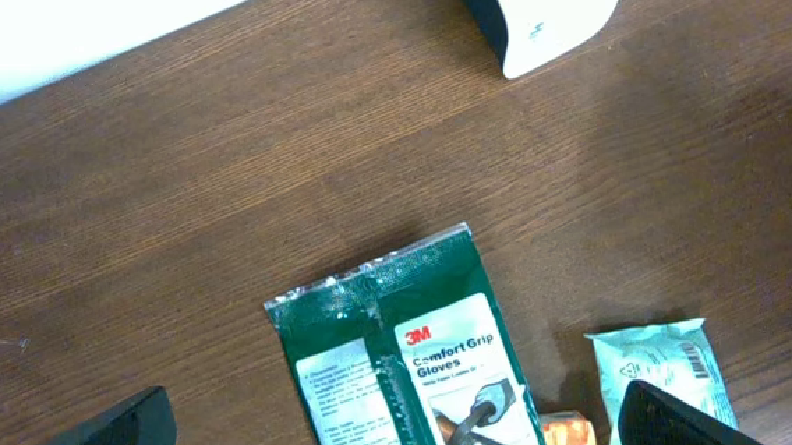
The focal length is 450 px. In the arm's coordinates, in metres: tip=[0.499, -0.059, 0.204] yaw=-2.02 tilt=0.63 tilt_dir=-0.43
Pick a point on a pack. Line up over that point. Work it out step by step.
Pack: at (413, 374)
Spot straight below the gripper: (403, 356)
Offset right in the image ≈ 0.006 m
Offset up in the image ≈ -0.010 m
Image right, in the arm's axes = (cos(yaw), sin(yaw)) = (cos(-2.02), sin(-2.02)) = (-0.434, -0.901)
Image up, in the arm's axes = (-sin(yaw), cos(yaw)) = (0.901, -0.434)
Move = offset right × image right + offset up × image up = 0.006 × (-0.434, -0.901) + (-0.010) × (0.901, -0.434) = (-0.012, -0.001) m
Goal = tip + move = (0.499, -0.059) + (-0.012, -0.001) = (0.487, -0.060) m
Distance to move = √((-0.012)² + (-0.001)²) = 0.012 m
Lined up before the move (within 0.02 m)? 0.012 < 0.02, so yes
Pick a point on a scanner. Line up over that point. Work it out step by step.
Scanner: at (538, 25)
Spot straight below the gripper: (403, 356)
Offset right in the image ≈ 0.084 m
Offset up in the image ≈ 0.204 m
Image right, in the arm's axes = (cos(yaw), sin(yaw)) = (cos(-2.02), sin(-2.02)) = (-0.434, -0.901)
Image up, in the arm's axes = (-sin(yaw), cos(yaw)) = (0.901, -0.434)
Move = offset right × image right + offset up × image up = 0.084 × (-0.434, -0.901) + 0.204 × (0.901, -0.434) = (0.147, -0.164) m
Goal = tip + move = (0.499, -0.059) + (0.147, -0.164) = (0.646, -0.223) m
Distance to move = √(0.147² + (-0.164)²) = 0.220 m
Lined up before the move (within 0.02 m)? 0.220 ≥ 0.02, so no
